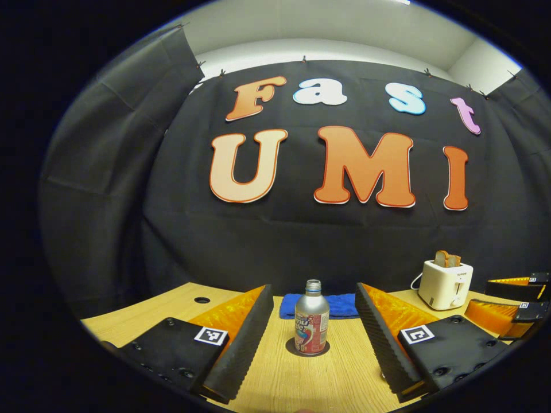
The camera's distance to point x=177, y=201 comes out to sixty-two centimetres.
Seen from the camera, point x=362, y=268 lies at a depth of fifty-two centimetres.
Of point x=251, y=158 and point x=387, y=237, nearest the camera position is point x=387, y=237.
Between point x=251, y=158 and point x=177, y=201, the distance is thirty-two centimetres.
Relative to the camera, point x=423, y=163 sits at a depth of forty-nine centimetres.
From where the picture was taken, point x=251, y=147 is about sixty-one centimetres away.
